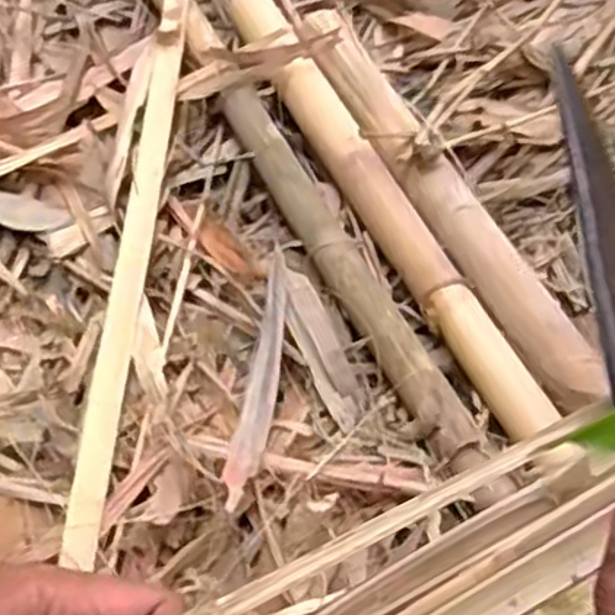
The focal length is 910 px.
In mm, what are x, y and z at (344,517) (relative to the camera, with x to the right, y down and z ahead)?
(28, 158, 669)

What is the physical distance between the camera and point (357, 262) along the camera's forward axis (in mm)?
753

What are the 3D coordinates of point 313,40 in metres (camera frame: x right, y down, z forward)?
(0.007, -0.241, 0.852)

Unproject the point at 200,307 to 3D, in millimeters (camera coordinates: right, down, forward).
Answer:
(-87, 1, 768)

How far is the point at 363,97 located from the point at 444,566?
46.4 centimetres

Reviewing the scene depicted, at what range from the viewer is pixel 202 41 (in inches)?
34.77

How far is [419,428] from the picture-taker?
2.212 ft

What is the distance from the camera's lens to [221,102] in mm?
849

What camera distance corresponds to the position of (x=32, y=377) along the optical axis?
0.75m

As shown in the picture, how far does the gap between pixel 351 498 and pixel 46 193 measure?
0.39 m

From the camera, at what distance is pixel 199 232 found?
79.6 cm

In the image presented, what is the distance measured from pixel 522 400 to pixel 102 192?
40.5 centimetres

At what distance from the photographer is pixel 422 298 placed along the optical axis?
2.410 ft

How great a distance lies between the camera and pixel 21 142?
0.85 metres

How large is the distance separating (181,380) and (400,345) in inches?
6.80

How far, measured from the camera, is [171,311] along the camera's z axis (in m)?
0.76

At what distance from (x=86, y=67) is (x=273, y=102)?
0.598 ft

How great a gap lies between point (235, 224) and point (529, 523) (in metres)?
0.38
